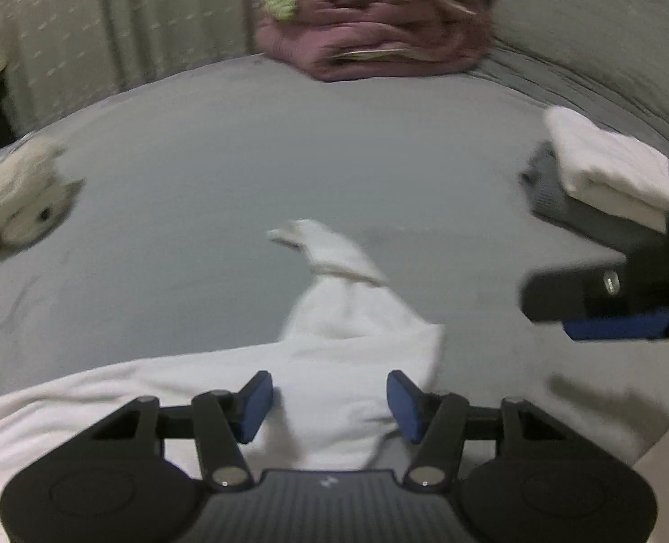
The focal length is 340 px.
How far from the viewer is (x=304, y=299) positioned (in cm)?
21.8

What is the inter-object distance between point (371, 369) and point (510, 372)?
0.285ft

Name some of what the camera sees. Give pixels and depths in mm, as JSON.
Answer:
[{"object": "bunched mauve blanket", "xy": [376, 38], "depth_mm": 617}, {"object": "grey bedsheet", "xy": [223, 169], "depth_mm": 364}, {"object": "white garment", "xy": [344, 322], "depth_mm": 200}]

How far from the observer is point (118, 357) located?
7.46 inches

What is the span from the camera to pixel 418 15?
60.2 cm

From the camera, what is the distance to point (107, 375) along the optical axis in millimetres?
175

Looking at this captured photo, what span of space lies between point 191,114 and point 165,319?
493 mm

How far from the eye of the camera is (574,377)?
17.0 centimetres

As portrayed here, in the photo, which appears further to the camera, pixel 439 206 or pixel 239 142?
pixel 239 142

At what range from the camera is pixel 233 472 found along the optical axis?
58mm

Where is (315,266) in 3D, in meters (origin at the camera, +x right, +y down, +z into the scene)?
(-0.014, -0.003, 0.242)

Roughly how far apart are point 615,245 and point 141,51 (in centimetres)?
224.1

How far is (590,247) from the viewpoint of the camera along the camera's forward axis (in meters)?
0.26

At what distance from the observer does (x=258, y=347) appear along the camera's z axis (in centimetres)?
19.2

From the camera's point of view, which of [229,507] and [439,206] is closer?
[229,507]

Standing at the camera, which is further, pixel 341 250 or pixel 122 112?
pixel 122 112

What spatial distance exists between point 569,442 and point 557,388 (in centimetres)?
13.7

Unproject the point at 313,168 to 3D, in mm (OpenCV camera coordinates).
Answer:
(-22, -111, 352)
